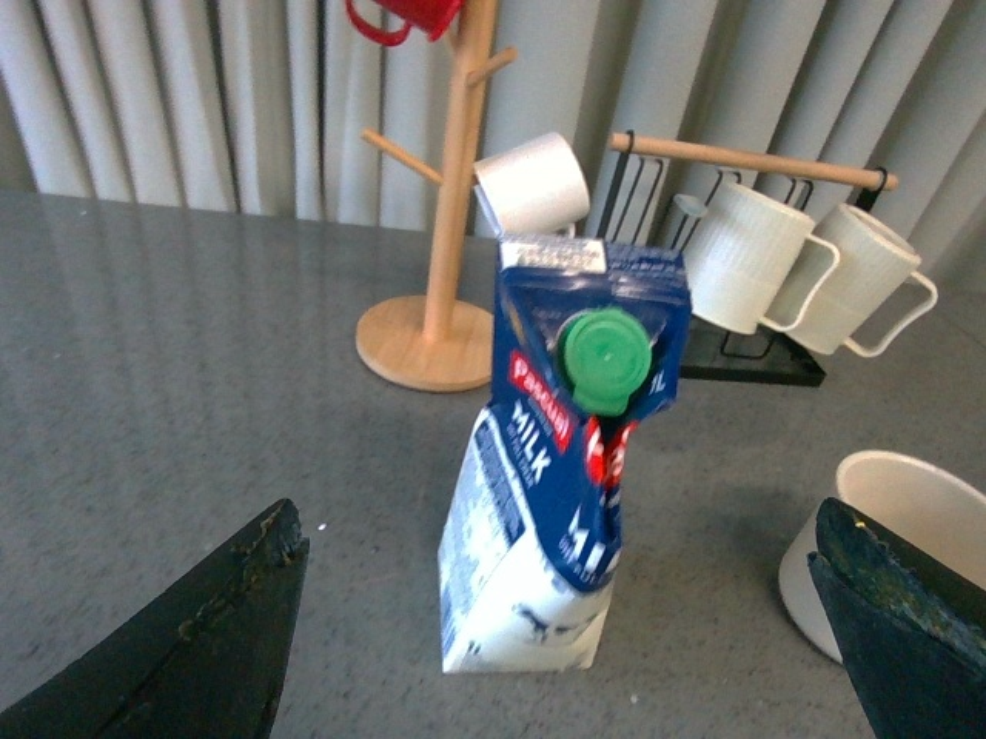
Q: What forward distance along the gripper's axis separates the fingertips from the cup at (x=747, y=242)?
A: around 360 millimeters
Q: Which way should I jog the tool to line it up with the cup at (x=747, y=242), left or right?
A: right
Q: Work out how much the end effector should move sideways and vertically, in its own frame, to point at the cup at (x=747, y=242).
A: right: 177 millimeters, down: 67 millimeters
